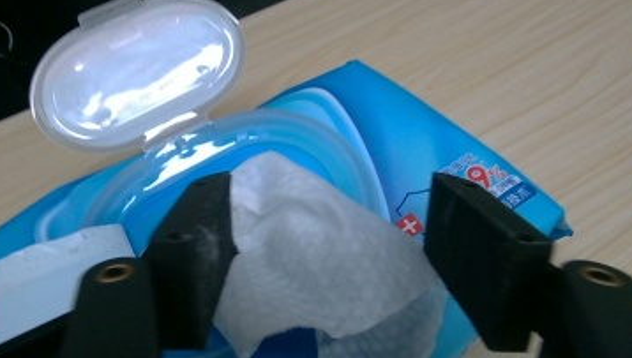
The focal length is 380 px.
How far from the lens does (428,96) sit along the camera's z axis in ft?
0.833

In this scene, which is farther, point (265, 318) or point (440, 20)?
point (440, 20)

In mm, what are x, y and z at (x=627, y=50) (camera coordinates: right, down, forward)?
(205, -85, 261)

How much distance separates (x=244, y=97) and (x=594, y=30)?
0.253m

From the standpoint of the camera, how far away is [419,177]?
134 mm

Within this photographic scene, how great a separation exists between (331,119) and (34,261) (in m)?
0.107

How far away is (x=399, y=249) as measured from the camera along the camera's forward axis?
0.284ft

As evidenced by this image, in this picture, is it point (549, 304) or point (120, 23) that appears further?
point (120, 23)

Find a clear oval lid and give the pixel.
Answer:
[135, 73]

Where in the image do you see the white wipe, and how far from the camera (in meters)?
(311, 253), 0.085 meters

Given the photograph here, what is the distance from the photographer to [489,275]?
7.3 cm

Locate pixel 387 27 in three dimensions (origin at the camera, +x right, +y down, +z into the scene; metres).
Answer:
(0.058, -0.124, 0.313)

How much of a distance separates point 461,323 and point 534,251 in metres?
0.047

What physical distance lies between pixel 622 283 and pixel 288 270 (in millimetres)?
62

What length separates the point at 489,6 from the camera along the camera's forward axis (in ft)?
1.033

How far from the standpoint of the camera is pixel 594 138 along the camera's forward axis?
218 millimetres

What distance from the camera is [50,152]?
264mm

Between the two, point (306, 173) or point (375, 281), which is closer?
point (375, 281)

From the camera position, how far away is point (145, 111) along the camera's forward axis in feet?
0.476
